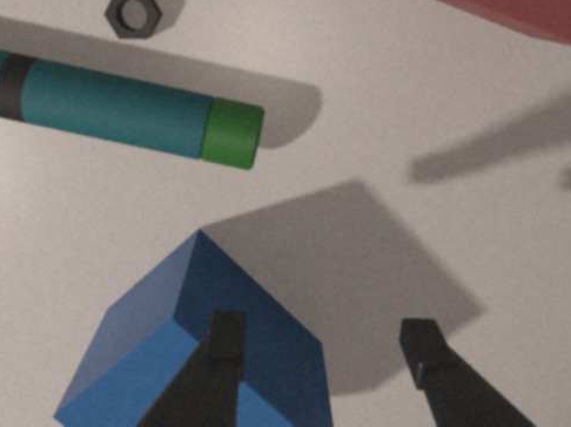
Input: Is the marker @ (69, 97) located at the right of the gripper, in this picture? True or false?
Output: False
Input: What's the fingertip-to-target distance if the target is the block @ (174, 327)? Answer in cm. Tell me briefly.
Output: It's 3.4 cm.
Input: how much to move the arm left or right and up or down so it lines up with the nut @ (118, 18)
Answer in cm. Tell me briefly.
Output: Approximately 5.3 cm left and 6.4 cm up.
